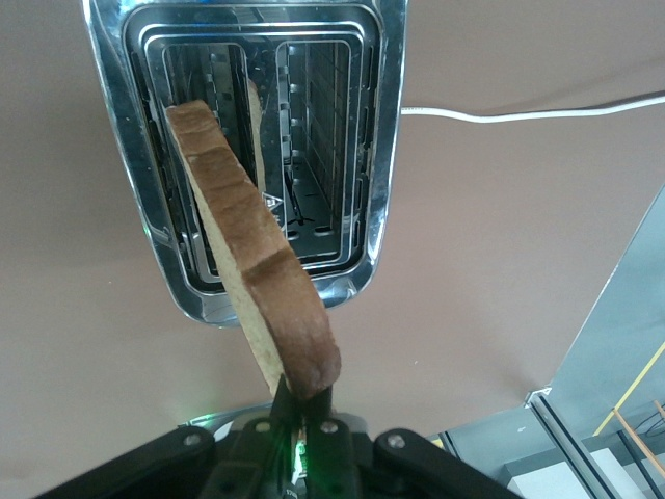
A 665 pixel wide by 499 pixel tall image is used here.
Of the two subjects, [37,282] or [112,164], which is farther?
[37,282]

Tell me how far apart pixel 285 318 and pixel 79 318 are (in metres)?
0.446

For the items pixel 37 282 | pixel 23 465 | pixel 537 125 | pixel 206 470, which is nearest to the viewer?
pixel 206 470

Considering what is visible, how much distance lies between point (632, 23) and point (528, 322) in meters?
0.473

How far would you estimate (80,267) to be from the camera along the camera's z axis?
43.4 cm

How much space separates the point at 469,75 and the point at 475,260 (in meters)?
0.267

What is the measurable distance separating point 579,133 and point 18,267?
65.7 centimetres

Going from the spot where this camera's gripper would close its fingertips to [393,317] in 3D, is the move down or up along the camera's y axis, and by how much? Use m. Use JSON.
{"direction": "down", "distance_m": 0.041}

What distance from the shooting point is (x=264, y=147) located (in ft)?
0.721

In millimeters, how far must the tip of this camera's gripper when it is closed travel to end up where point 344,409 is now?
620

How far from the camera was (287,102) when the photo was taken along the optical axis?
0.695 feet

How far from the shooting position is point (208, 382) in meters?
0.598

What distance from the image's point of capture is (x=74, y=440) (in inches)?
23.76

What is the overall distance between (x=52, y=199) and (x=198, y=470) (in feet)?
1.248

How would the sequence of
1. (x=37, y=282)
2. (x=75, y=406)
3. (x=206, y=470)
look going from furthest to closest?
(x=75, y=406), (x=37, y=282), (x=206, y=470)

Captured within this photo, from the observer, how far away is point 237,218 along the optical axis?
0.506 ft

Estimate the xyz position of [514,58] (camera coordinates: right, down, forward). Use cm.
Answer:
(18.7, -20.0, 41.5)

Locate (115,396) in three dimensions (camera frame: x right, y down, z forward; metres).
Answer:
(-0.313, 0.207, 0.568)

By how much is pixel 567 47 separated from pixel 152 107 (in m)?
0.430

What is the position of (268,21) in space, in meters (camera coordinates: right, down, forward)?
(-0.030, -0.104, 0.180)

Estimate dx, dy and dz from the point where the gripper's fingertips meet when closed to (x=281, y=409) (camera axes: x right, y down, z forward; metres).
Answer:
(-0.007, -0.009, -0.034)

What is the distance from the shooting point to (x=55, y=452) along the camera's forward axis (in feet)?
2.001

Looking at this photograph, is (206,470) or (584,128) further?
(584,128)

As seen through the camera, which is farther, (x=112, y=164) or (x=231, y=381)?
(x=231, y=381)

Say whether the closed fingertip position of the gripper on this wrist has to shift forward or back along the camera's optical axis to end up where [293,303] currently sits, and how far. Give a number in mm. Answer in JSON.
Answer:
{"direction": "back", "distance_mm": 24}

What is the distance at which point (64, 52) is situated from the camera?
0.317 meters

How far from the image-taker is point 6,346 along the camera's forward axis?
1.544ft
